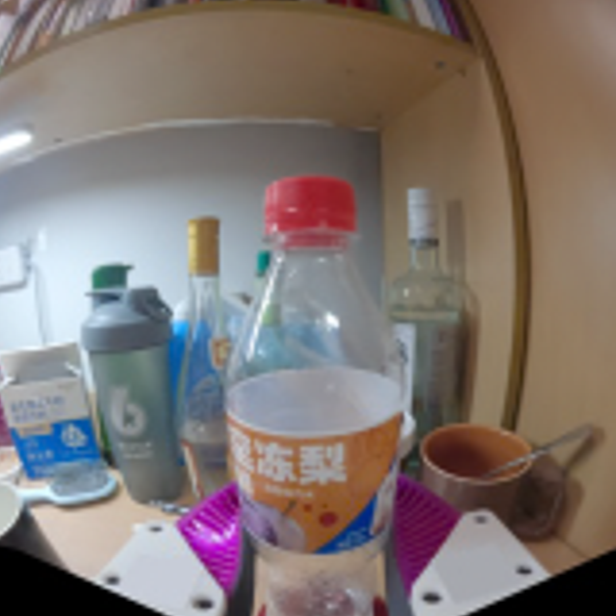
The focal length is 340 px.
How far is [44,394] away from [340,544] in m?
0.387

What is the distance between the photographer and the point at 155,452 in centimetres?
28.5

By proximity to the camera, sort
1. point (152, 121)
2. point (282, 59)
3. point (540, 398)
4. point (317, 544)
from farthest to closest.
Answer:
point (152, 121)
point (282, 59)
point (540, 398)
point (317, 544)

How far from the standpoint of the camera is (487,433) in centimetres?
26.3

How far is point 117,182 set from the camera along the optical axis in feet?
1.750

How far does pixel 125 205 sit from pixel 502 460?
684 millimetres

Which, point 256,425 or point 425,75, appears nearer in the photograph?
point 256,425

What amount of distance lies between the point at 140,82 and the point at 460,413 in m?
0.525

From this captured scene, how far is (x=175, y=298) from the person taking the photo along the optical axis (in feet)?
1.905

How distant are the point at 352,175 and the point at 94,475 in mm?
628

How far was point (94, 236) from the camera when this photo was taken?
52.7 cm

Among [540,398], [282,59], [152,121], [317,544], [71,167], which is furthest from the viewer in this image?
[71,167]

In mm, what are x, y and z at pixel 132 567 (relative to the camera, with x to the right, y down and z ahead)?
(-48, 67, 59)

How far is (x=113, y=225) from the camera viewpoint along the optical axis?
1.762 ft

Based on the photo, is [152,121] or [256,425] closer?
[256,425]

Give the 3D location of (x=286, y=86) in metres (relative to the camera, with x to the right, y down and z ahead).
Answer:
(-0.029, -0.282, 0.356)

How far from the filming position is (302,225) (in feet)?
0.295

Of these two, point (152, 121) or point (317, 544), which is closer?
point (317, 544)

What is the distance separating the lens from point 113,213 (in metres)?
0.536

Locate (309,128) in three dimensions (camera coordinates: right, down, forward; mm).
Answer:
(1, -349, 587)

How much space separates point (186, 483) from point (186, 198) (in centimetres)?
47.9

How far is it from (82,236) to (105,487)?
45.4cm

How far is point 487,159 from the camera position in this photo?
0.275 metres
